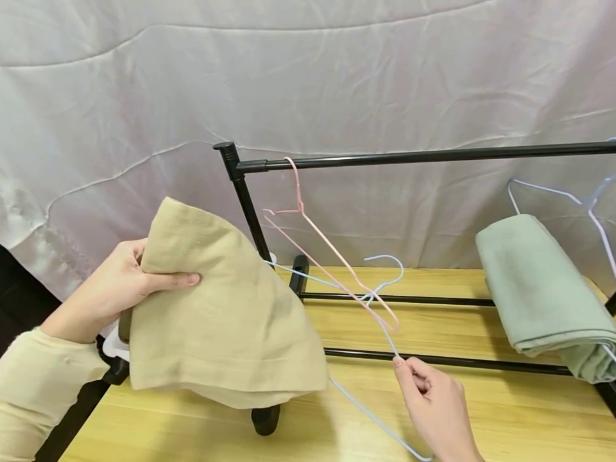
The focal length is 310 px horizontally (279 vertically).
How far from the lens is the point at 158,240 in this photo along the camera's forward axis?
1.050ft

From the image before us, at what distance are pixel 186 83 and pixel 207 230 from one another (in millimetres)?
391

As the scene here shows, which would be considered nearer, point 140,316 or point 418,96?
point 140,316

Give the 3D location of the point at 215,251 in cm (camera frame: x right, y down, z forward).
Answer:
(-11.1, 2.7, 35.7)

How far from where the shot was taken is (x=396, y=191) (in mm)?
678

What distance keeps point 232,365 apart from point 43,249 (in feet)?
1.193

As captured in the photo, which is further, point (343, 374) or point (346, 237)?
point (346, 237)

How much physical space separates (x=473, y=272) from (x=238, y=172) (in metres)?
0.660

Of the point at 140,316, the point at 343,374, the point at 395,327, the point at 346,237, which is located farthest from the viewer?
the point at 346,237

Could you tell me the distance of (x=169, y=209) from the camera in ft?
1.051

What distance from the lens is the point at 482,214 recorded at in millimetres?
697

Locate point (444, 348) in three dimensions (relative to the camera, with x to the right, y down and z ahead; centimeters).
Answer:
(26.5, 25.4, 61.5)

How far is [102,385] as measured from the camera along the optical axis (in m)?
0.578

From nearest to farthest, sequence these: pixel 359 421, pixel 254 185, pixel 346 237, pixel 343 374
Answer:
pixel 359 421, pixel 343 374, pixel 254 185, pixel 346 237

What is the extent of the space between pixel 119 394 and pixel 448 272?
2.615ft

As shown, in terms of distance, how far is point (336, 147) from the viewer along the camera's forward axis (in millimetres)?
619

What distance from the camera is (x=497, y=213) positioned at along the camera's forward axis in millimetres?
692

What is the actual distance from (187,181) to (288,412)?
576 mm

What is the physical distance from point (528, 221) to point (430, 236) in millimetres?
207

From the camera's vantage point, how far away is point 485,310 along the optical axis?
0.705 m

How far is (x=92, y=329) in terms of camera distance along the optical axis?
300 millimetres

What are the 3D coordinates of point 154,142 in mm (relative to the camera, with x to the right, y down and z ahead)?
(-339, -214, 654)

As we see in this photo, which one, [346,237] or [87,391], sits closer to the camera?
[87,391]
